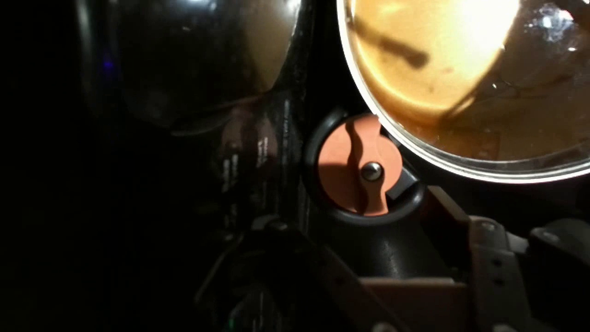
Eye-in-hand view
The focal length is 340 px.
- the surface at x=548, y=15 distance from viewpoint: 11.2 in.
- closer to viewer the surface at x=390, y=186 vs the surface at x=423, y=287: The surface at x=423, y=287.
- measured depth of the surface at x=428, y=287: 3.7 in.
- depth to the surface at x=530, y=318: 2.9 in.
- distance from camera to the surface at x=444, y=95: 12.2 in.
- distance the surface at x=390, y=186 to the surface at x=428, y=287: 4.5 in.
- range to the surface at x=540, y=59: 11.6 in.
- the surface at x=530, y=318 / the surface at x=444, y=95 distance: 10.7 in.
